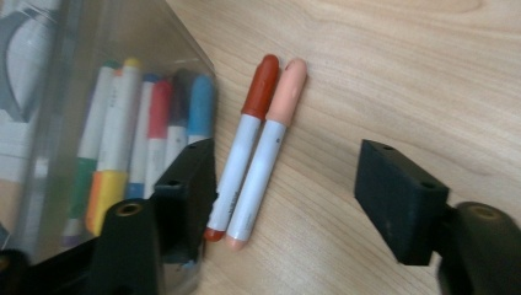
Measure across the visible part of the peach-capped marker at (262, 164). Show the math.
True size ~ 13.3 cm
Edges: (233, 248), (299, 59)
Apparent size = sqrt((299 - 233)**2 + (248 - 59)**2) = 200 px
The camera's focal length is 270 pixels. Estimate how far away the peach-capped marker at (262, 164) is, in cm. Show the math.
Depth = focal length * true size / apparent size = 270 * 13.3 / 200 = 18.0 cm
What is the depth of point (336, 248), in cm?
16.6
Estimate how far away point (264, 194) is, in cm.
18.7
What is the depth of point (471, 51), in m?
0.161
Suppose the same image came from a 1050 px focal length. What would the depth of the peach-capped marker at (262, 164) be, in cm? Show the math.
Depth = focal length * true size / apparent size = 1050 * 13.3 / 200 = 69.8 cm
